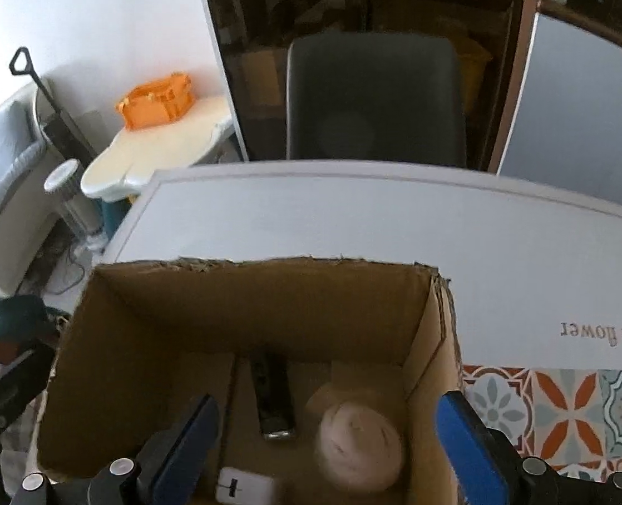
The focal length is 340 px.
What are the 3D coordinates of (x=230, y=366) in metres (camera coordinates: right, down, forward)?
(-0.075, 0.103, 0.296)

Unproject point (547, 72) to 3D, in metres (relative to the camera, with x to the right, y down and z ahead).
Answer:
(0.573, -0.487, 0.623)

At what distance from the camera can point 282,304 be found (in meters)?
0.22

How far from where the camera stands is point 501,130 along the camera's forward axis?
875 millimetres

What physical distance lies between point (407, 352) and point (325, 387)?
0.08 m

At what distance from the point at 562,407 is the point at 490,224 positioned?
23.7 cm

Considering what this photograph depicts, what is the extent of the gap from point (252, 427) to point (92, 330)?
156 mm

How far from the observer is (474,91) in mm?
906

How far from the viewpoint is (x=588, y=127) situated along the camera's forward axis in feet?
2.22

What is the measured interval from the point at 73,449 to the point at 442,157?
79.6cm

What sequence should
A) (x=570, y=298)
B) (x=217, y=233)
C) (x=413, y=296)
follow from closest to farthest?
(x=413, y=296) < (x=570, y=298) < (x=217, y=233)

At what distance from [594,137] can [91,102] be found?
2080 millimetres

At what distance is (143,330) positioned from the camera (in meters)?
0.26

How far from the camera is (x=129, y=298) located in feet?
0.76

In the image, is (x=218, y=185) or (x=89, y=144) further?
(x=89, y=144)

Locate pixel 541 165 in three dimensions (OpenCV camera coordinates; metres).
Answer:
(0.667, -0.287, 0.829)

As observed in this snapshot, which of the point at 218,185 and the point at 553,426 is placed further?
the point at 218,185

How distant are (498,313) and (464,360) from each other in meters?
0.07

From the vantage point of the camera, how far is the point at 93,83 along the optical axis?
130.1cm

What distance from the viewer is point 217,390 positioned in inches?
11.24

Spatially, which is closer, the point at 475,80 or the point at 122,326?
the point at 122,326

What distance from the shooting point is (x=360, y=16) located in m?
0.82

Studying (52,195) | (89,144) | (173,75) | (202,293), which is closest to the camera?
(202,293)
